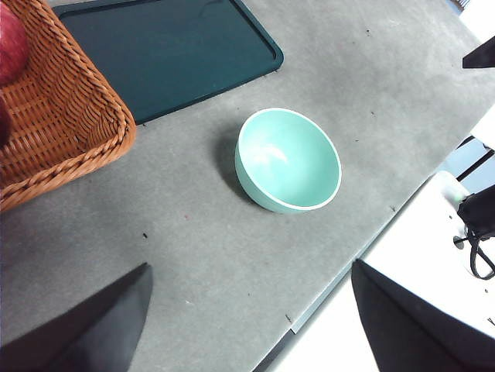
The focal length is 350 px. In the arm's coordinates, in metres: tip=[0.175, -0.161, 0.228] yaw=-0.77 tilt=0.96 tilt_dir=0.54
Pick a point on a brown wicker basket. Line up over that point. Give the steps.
Brown wicker basket: at (73, 124)
Spot straight below the gripper: (167, 350)
Error right in the picture ≈ -0.113 m
Error up in the picture ≈ 0.183 m
Picture right, in the arm's axes = (cos(yaw), sin(yaw)) = (cos(-0.77), sin(-0.77)) = (0.718, -0.696)
Picture up, in the arm's axes = (-sin(yaw), cos(yaw)) = (0.696, 0.718)
Move = error right × picture right + error up × picture up = -0.113 × (0.718, -0.696) + 0.183 × (0.696, 0.718) = (0.046, 0.210) m
Target = tip + move = (0.175, -0.161) + (0.046, 0.210) = (0.221, 0.049) m
Distance to move = √(0.046² + 0.210²) = 0.215 m
Lined up before moving (within 0.02 m)? 0.215 ≥ 0.02, so no
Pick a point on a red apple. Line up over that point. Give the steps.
Red apple: at (14, 49)
Spot straight below the gripper: (167, 350)
Error right in the picture ≈ -0.161 m
Error up in the picture ≈ 0.208 m
Picture right, in the arm's axes = (cos(yaw), sin(yaw)) = (cos(-0.77), sin(-0.77)) = (0.718, -0.696)
Picture up, in the arm's axes = (-sin(yaw), cos(yaw)) = (0.696, 0.718)
Move = error right × picture right + error up × picture up = -0.161 × (0.718, -0.696) + 0.208 × (0.696, 0.718) = (0.029, 0.261) m
Target = tip + move = (0.175, -0.161) + (0.029, 0.261) = (0.204, 0.100) m
Distance to move = √(0.029² + 0.261²) = 0.263 m
Lined up before moving (within 0.02 m)? 0.263 ≥ 0.02, so no
